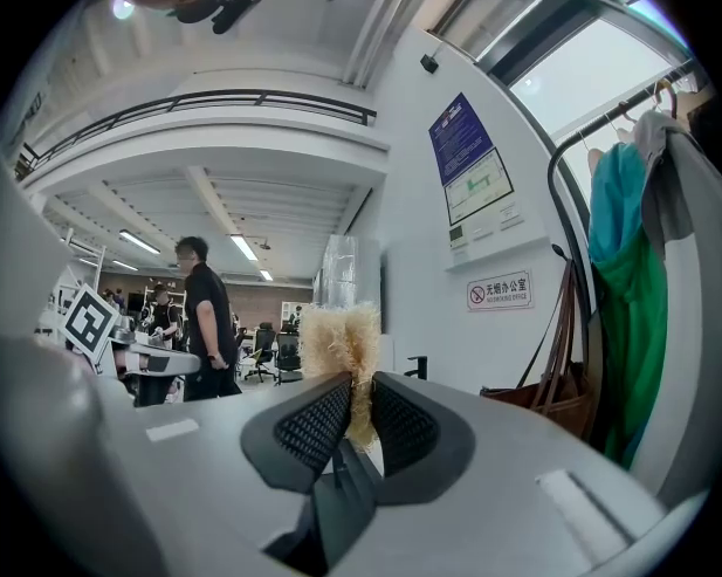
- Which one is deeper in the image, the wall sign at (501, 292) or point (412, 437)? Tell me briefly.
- The wall sign at (501, 292).
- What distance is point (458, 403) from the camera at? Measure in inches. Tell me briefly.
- About 2.5 inches from the camera.
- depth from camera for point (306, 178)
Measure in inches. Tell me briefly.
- I'd say 70.9 inches.
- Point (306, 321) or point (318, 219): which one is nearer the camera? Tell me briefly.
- That's point (306, 321).
